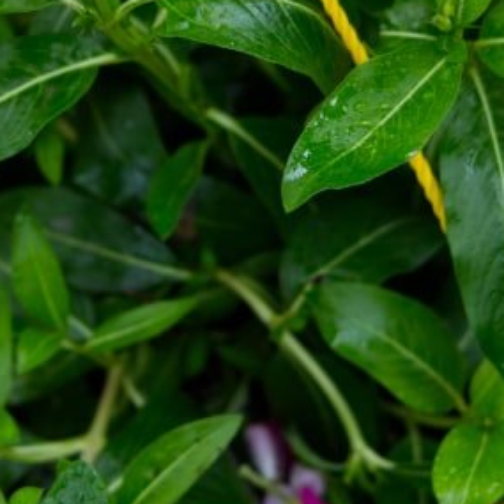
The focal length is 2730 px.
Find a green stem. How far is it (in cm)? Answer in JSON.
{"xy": [306, 368], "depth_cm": 64.4}
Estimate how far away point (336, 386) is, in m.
0.646
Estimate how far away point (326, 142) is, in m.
0.551
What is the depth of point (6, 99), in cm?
58.2
